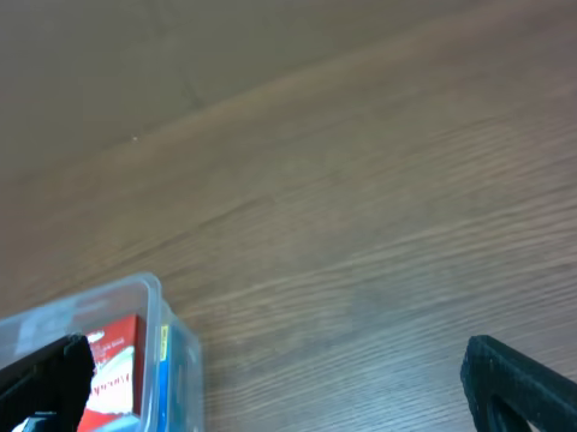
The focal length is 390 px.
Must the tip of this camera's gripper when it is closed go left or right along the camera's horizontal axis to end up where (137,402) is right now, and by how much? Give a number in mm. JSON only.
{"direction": "left", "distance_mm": 107}

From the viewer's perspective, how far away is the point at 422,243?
366 mm

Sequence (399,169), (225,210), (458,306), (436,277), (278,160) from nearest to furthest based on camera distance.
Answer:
(458,306) → (436,277) → (399,169) → (225,210) → (278,160)

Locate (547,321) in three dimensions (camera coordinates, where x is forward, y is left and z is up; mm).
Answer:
(293, -190, -77)

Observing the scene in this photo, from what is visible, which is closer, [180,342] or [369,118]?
[180,342]

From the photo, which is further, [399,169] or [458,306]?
[399,169]

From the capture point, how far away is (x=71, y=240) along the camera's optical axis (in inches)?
20.75

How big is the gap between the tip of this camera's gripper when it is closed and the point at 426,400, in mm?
235

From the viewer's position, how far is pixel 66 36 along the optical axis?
1.757ft

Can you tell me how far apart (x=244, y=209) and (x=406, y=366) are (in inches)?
9.81

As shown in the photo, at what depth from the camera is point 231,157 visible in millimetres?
537

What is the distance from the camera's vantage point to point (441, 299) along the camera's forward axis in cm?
32.6

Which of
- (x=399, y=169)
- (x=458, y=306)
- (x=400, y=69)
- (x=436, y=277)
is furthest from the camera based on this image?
(x=400, y=69)

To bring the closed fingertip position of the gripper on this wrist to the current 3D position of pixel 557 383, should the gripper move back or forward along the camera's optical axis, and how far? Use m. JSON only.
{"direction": "back", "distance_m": 0.026}

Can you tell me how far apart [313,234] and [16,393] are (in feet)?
1.148

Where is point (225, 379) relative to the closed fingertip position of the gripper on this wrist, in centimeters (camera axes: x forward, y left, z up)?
(24.0, 5.0, -10.7)

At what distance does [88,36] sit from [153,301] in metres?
0.452

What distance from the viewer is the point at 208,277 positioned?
0.413 meters

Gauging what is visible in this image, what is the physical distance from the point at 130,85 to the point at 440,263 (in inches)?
20.56

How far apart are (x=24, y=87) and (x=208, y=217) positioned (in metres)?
0.377

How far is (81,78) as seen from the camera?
579 mm

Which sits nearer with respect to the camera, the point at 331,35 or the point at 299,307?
the point at 299,307

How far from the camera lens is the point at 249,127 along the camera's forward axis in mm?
572

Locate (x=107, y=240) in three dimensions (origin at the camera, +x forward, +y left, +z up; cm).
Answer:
(50.3, 23.8, -3.2)

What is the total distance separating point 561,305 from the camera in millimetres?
297

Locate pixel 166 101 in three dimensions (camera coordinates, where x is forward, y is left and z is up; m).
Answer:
(0.631, 0.201, 0.189)

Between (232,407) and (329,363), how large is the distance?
0.088 meters
